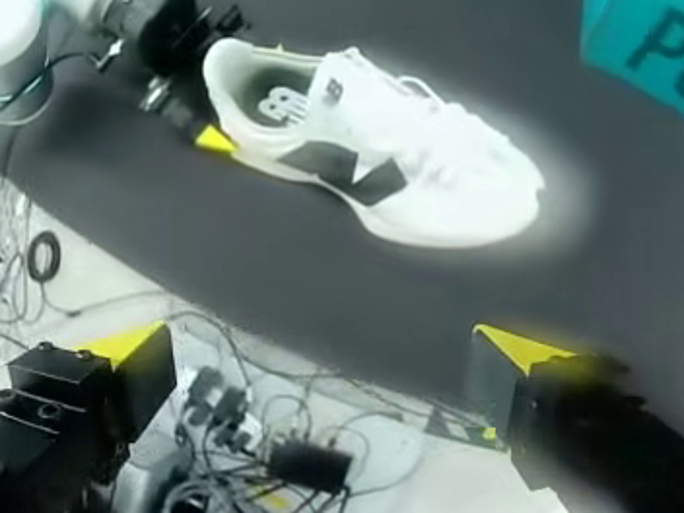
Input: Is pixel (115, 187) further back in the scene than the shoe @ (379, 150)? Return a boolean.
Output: true
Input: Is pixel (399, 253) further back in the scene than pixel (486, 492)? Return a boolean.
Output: false
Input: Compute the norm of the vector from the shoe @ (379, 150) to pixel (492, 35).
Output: ~8.8 inches
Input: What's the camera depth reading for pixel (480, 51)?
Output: ~14.4 inches
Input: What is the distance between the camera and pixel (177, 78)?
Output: ~13.2 inches
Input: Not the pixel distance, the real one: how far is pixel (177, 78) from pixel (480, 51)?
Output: ~12.0 inches
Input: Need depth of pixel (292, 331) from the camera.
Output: ~14.2 inches
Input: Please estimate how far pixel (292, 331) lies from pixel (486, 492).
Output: ~40.0 inches
